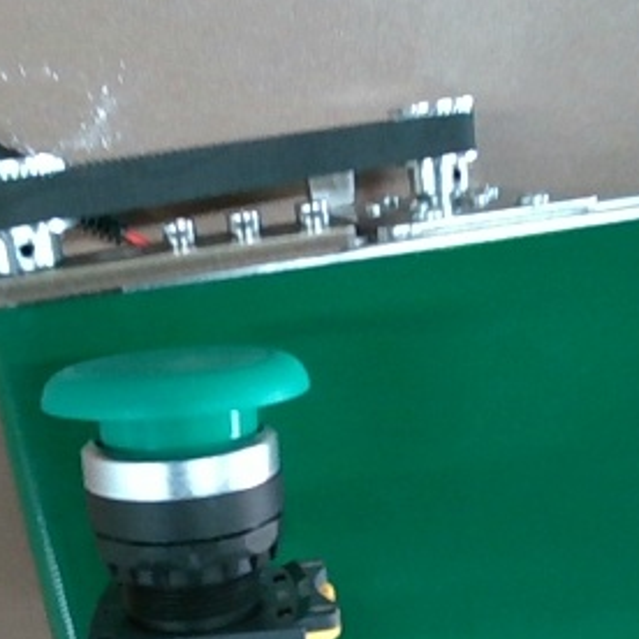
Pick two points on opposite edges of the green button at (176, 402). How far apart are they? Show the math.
Physical span ≈ 3.4 cm
Endpoints: (42, 402), (281, 402)
Span in the image = 281 − 42 = 239 px
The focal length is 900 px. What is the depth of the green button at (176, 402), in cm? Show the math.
Depth = focal length × physical span ÷ span in the image = 900 × 3.4 ÷ 239 = 12.8 cm
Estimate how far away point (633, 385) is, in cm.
20.4
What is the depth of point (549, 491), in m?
0.21
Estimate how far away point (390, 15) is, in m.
0.24
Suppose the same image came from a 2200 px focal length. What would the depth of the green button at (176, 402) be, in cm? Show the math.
Depth = focal length × physical span ÷ span in the image = 2200 × 3.4 ÷ 239 = 31.3 cm
